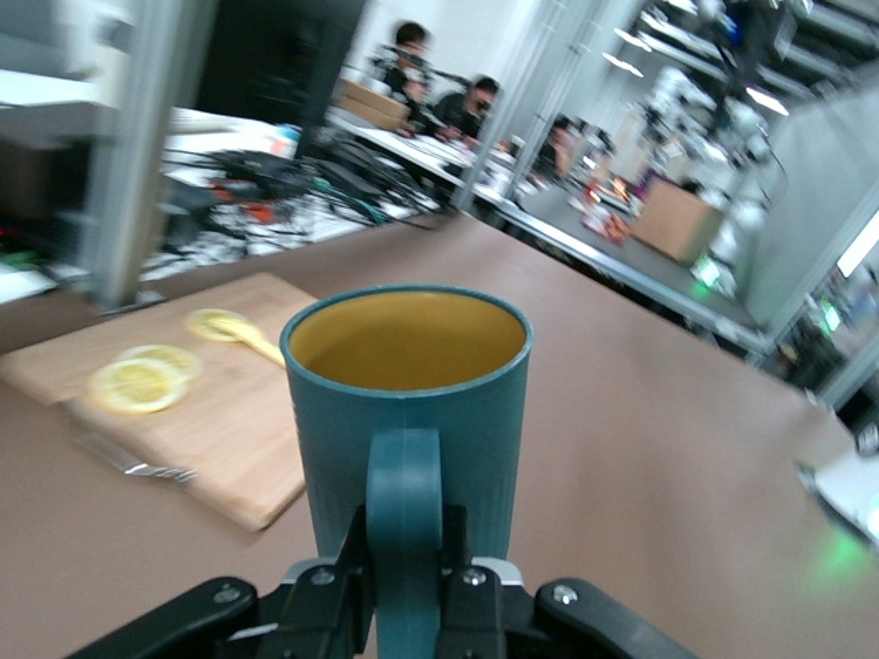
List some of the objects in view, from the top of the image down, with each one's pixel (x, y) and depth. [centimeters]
black computer monitor: [267, 61]; 97.5 cm
black cable bundle: [397, 184]; 139.2 cm
lemon slice: [198, 321]; 53.0 cm
yellow spoon: [213, 324]; 53.2 cm
lemon slice: [184, 361]; 46.8 cm
lemon slice: [135, 386]; 41.7 cm
wooden cutting board: [235, 426]; 43.1 cm

